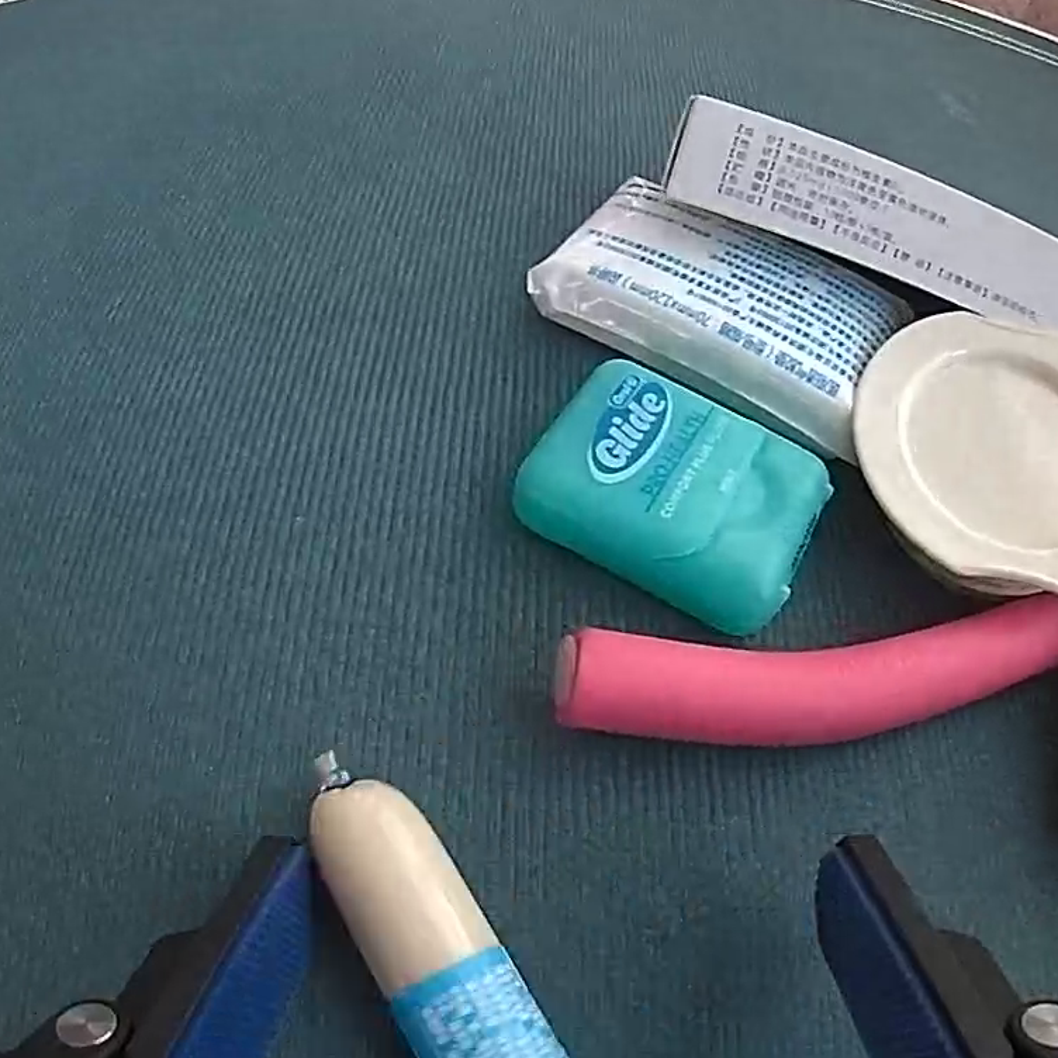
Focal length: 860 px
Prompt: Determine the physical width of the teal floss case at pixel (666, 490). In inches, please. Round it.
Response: 2 in

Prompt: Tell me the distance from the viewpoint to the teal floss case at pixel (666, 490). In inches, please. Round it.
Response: 6 in

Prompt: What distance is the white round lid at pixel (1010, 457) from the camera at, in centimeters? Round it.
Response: 15 cm

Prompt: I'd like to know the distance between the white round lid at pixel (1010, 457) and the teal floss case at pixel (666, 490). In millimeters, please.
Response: 70 mm

